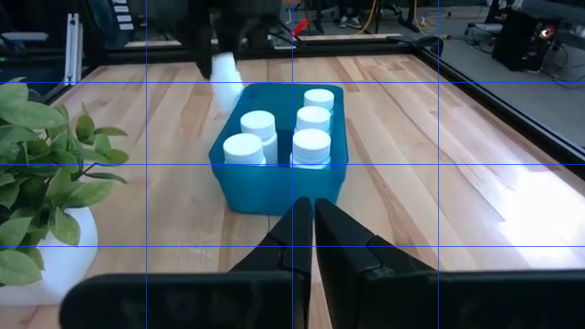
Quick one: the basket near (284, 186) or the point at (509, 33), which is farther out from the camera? the point at (509, 33)
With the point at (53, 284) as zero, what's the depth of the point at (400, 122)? 10 inches
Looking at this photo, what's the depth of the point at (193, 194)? 13 inches
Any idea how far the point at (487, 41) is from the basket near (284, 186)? 174 inches
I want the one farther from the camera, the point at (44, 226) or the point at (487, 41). the point at (487, 41)
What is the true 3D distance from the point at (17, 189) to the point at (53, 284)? 3 inches
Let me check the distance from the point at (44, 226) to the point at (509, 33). 154 inches
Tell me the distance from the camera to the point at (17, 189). 7 inches
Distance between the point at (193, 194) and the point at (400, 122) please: 12 inches
